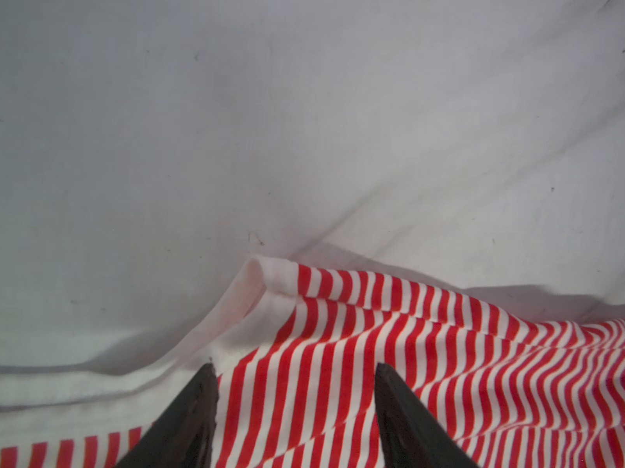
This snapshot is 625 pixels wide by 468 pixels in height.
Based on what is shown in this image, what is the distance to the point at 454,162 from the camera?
0.406ft

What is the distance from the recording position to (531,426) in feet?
0.522

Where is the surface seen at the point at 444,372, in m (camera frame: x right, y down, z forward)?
(0.065, 0.064, 0.133)

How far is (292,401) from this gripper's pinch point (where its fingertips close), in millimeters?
29

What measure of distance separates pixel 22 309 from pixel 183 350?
5.8cm

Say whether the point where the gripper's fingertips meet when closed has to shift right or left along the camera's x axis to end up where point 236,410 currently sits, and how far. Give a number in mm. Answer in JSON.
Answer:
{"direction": "left", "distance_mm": 28}

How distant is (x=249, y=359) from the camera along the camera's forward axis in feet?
0.361

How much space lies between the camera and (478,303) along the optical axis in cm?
13.4

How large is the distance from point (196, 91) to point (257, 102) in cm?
2.3

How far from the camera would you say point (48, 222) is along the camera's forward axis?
90 mm

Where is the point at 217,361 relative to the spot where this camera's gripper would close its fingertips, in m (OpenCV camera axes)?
(-0.035, 0.000, 0.011)

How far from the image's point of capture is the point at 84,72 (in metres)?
0.087

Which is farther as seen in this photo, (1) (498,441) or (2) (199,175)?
(1) (498,441)

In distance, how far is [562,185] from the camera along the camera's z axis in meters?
0.139

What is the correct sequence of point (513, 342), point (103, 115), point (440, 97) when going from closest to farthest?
point (103, 115) → point (440, 97) → point (513, 342)

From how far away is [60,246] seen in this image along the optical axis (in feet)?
0.302

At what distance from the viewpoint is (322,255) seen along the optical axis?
115mm

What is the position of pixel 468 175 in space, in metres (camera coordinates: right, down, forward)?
(0.073, -0.026, 0.126)

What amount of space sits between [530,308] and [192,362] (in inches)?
6.75

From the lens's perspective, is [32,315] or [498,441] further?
[498,441]

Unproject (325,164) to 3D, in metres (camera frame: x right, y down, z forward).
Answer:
(0.005, -0.027, 0.110)

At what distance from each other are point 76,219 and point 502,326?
0.628ft

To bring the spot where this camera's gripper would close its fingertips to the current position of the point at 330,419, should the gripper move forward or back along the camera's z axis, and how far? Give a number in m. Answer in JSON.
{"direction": "forward", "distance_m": 0.026}

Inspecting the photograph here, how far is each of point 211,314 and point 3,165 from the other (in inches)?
3.39

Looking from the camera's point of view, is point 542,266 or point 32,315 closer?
point 32,315

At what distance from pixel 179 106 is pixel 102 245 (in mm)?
57

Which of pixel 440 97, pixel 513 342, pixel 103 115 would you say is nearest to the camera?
pixel 103 115
